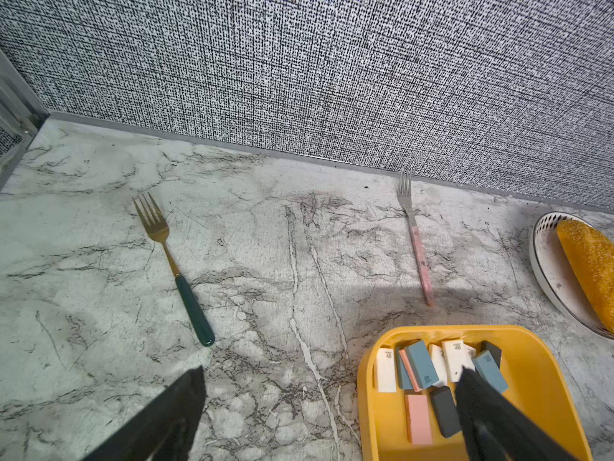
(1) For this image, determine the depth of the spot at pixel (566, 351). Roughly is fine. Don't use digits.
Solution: Thirty-five centimetres.
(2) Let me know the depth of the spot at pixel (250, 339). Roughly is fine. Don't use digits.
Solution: Thirty centimetres.
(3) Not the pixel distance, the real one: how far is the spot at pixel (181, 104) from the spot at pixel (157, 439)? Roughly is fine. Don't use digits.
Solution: Forty-one centimetres.
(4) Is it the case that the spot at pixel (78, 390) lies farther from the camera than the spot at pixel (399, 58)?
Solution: No.
